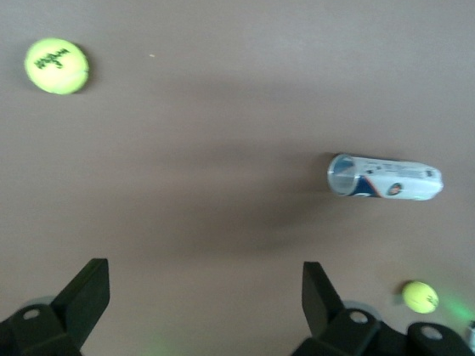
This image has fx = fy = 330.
the can width across (centimeters)	6.9
depth of the ball seen at (x=55, y=63) (centimeters)	38.8
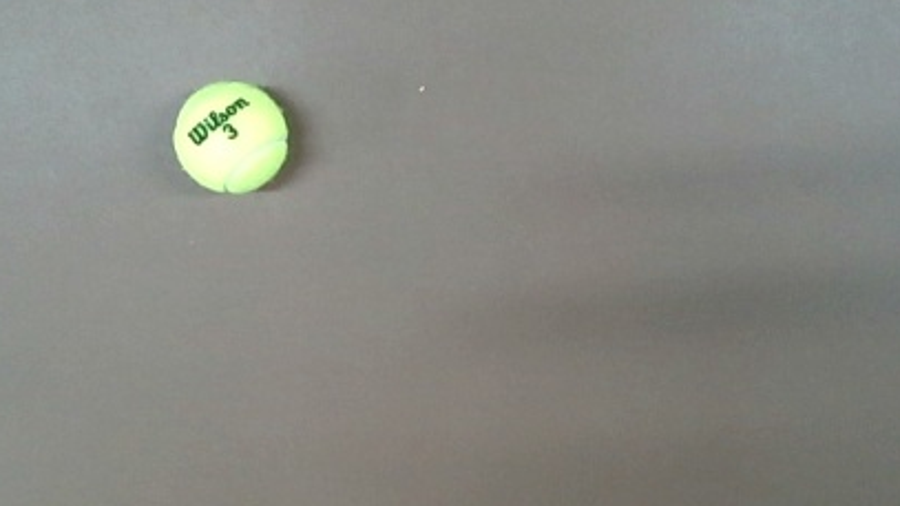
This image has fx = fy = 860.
the ball seen at (x=231, y=131) width across (centimeters)	6.7
depth of the ball seen at (x=231, y=131) (centimeters)	50.2
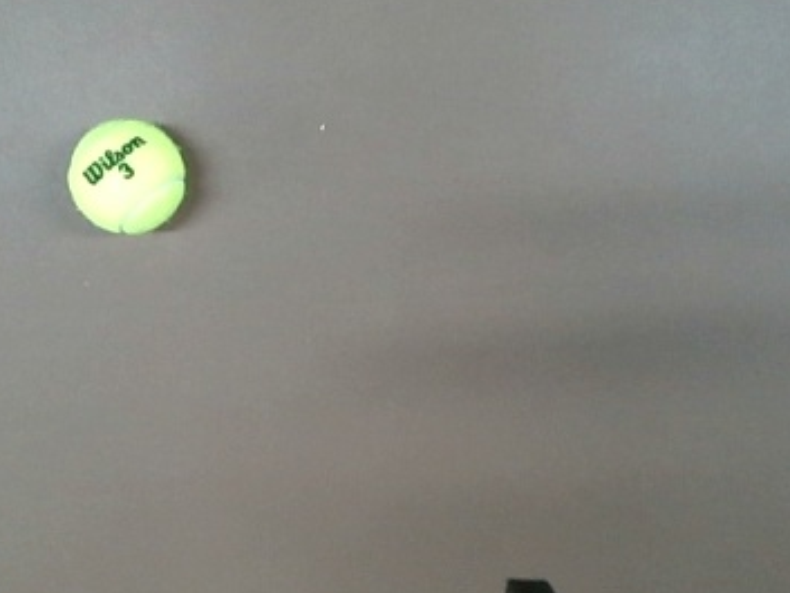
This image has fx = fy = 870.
depth of the ball seen at (x=126, y=168) (centimeters)	49.4
